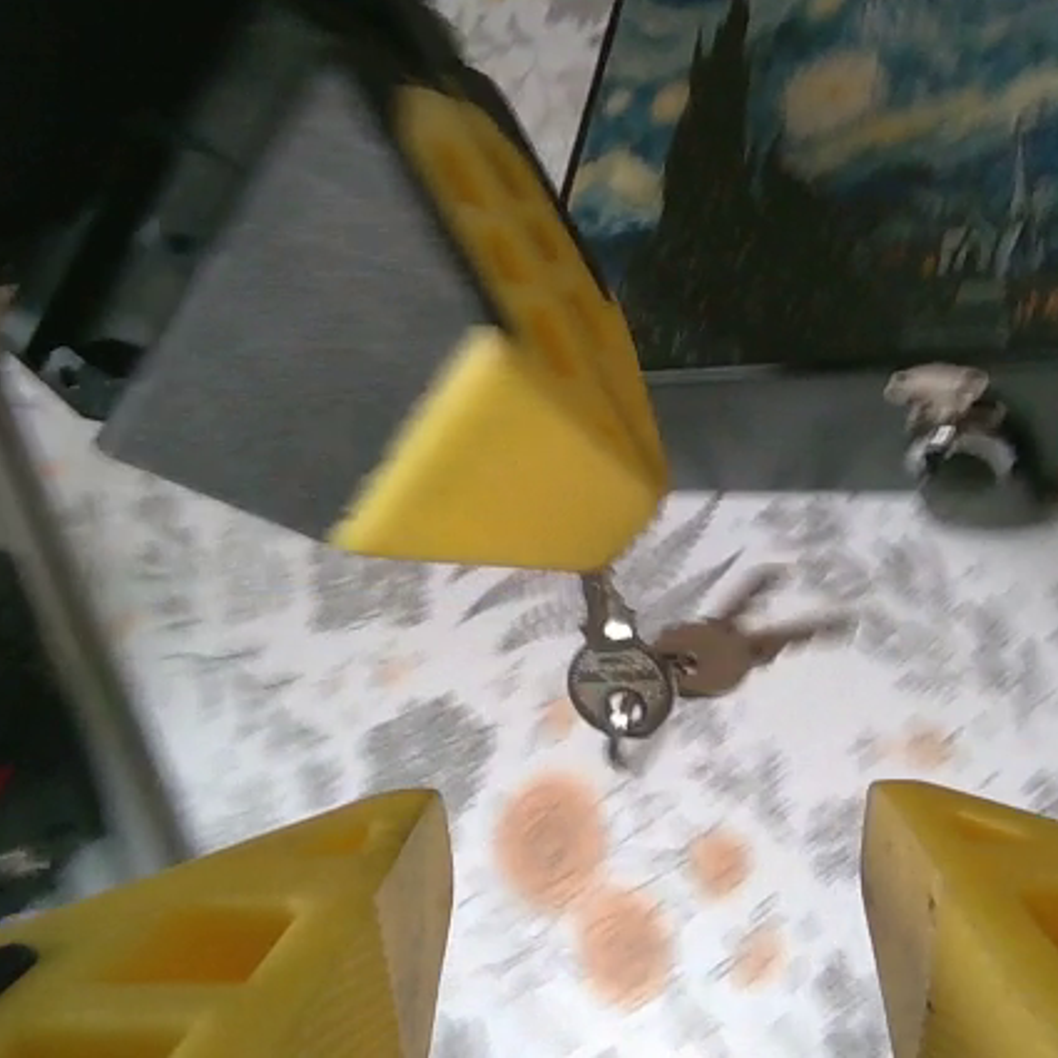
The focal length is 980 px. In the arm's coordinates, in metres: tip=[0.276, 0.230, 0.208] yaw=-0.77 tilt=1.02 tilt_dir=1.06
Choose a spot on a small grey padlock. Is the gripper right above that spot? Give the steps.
Small grey padlock: at (967, 466)
Where the gripper would land: (954, 948)
Gap right in the image ≈ 0.029 m
Gap up in the image ≈ 0.112 m
Image right, in the arm's axes = (cos(yaw), sin(yaw)) = (cos(-0.77), sin(-0.77)) = (0.718, -0.696)
Image up, in the arm's axes = (-sin(yaw), cos(yaw)) = (0.696, 0.718)
Move = gap right × image right + gap up × image up = 0.029 × (0.718, -0.696) + 0.112 × (0.696, 0.718) = (0.099, 0.060) m
Target = tip + move = (0.276, 0.230) + (0.099, 0.060) = (0.375, 0.290) m
Distance to move = √(0.099² + 0.060²) = 0.116 m
Lined up (within 0.02 m)? 0.116 ≥ 0.02, so no
